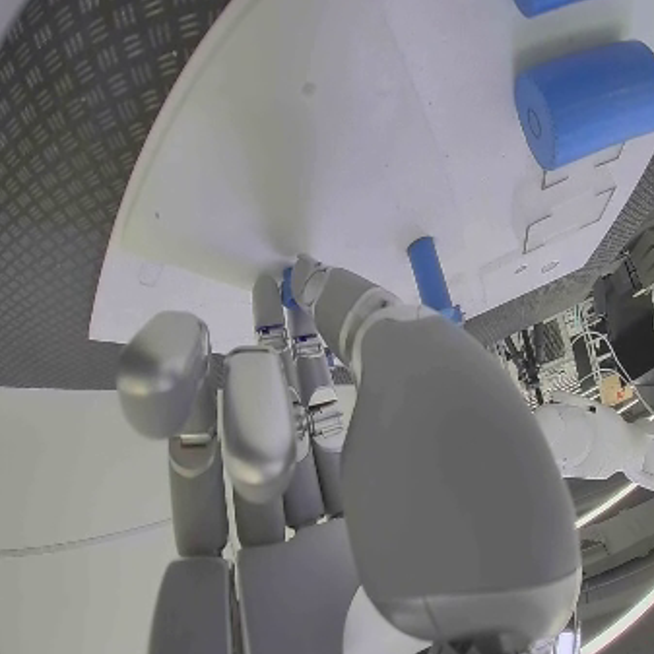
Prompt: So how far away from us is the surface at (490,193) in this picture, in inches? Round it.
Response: 5

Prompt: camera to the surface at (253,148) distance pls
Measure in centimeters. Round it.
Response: 9

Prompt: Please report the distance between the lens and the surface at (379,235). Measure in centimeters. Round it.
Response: 15

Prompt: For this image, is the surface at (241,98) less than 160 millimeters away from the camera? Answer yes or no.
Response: Yes.

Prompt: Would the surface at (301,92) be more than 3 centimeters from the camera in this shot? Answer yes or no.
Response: Yes.

